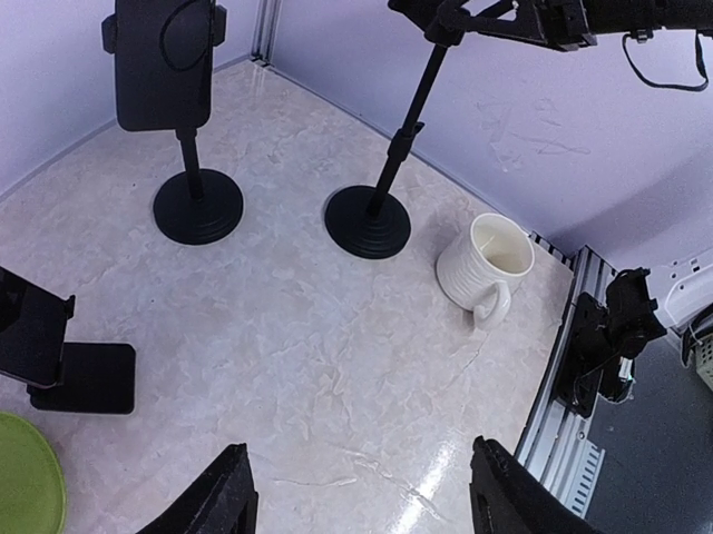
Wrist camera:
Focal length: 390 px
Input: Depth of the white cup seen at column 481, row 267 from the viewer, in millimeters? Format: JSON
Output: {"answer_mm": 420}
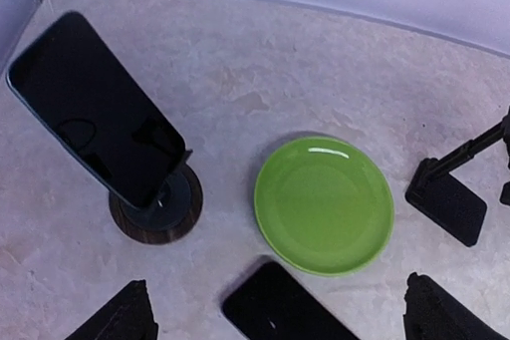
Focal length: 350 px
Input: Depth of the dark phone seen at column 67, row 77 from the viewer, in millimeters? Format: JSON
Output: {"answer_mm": 188}
